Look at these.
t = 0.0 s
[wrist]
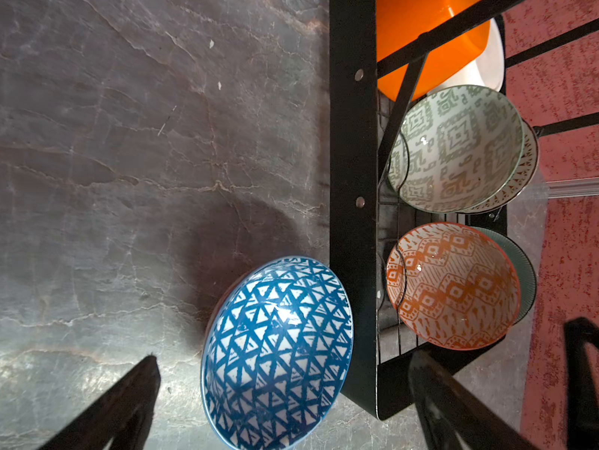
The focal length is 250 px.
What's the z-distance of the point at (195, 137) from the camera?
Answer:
18.4 cm
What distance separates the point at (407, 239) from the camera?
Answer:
29.2 cm
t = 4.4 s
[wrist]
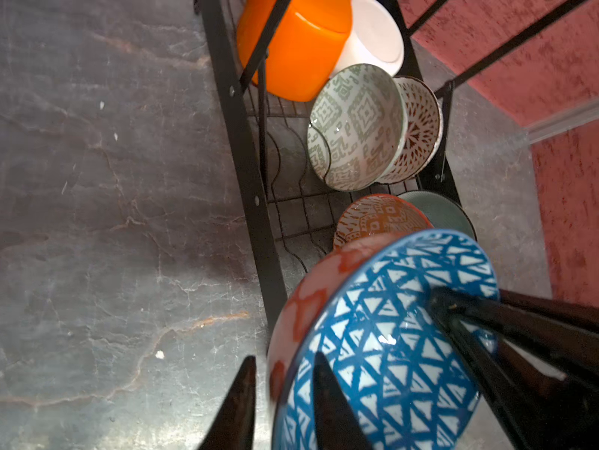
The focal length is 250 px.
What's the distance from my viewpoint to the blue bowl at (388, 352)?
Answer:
14.5 cm
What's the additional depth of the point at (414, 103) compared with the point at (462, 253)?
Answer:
18.8 cm
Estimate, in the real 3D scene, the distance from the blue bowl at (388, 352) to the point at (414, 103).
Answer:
26.4 cm
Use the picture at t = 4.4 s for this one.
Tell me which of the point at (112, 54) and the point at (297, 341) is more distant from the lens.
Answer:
the point at (112, 54)
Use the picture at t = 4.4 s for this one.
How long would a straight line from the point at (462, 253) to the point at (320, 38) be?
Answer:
21.6 cm
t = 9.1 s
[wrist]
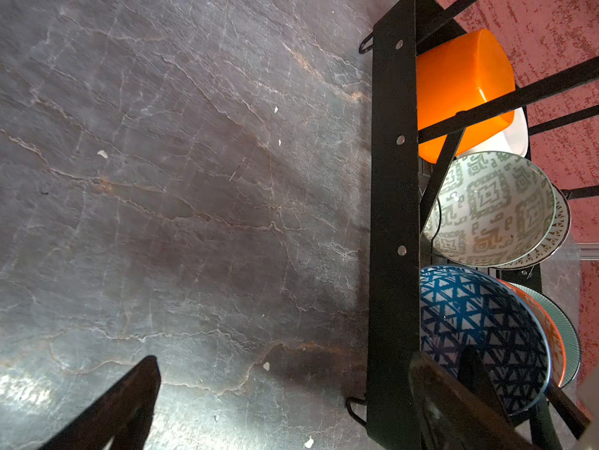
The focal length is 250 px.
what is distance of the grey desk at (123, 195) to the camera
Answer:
16.2 cm
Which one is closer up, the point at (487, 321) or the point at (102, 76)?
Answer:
the point at (102, 76)
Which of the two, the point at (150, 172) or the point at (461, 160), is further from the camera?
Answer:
the point at (461, 160)
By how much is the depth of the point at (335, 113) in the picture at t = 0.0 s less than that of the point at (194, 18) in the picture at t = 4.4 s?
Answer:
5.2 cm
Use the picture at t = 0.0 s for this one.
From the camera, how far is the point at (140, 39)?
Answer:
16.3 cm
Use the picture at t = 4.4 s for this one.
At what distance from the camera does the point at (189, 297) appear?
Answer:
22.4 cm
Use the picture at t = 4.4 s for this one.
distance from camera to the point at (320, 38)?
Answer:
23.3 cm
